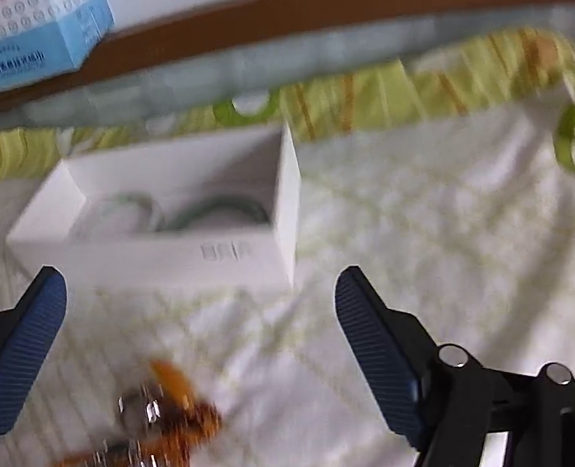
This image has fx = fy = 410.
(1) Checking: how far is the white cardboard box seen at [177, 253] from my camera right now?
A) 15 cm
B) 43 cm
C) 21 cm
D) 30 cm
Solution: C)
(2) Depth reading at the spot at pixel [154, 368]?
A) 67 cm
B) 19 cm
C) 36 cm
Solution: B)
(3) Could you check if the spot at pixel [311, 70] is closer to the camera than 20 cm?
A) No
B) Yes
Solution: A)
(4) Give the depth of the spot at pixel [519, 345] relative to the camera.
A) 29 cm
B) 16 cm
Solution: B)
